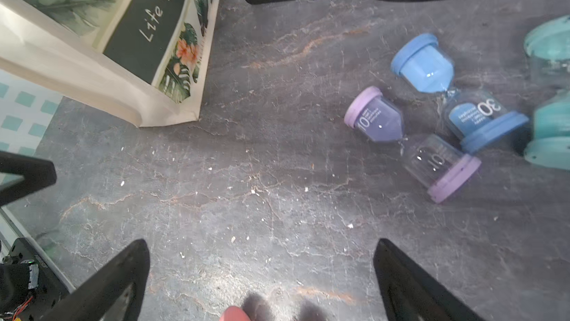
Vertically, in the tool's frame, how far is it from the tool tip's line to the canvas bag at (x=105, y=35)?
2.4 inches up
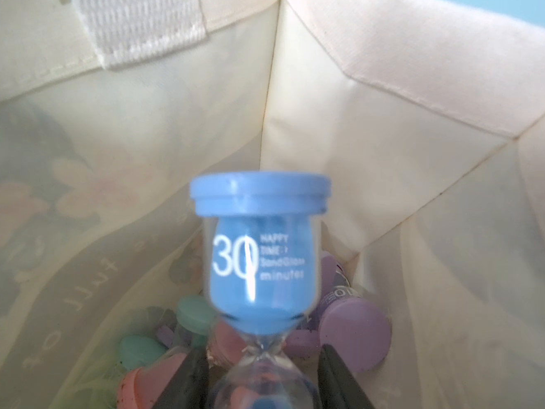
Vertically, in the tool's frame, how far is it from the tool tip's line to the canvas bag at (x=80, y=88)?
3.2 inches up
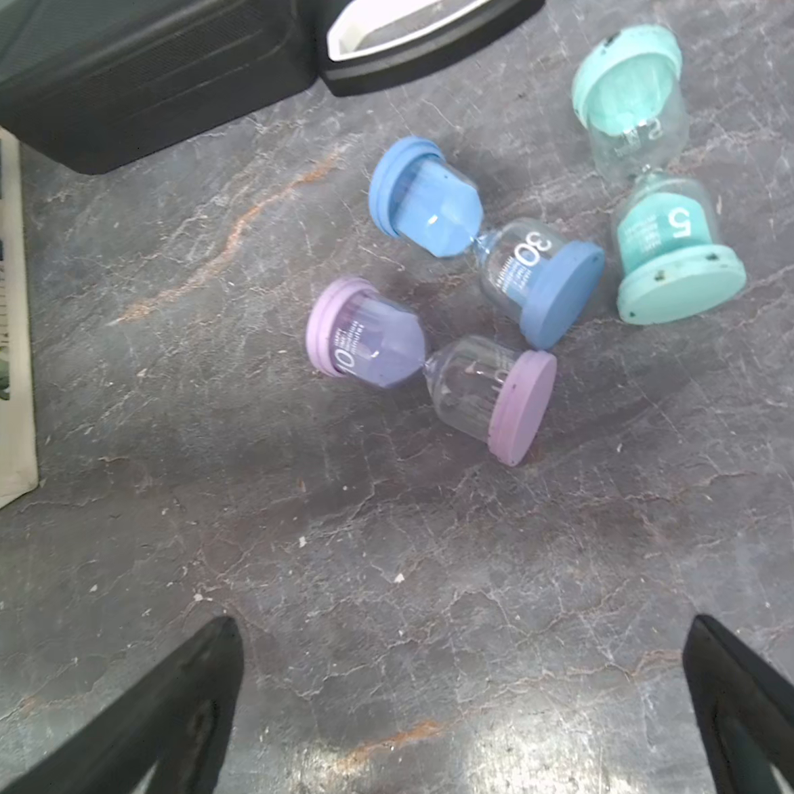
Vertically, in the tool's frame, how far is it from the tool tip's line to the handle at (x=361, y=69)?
4.9 inches up
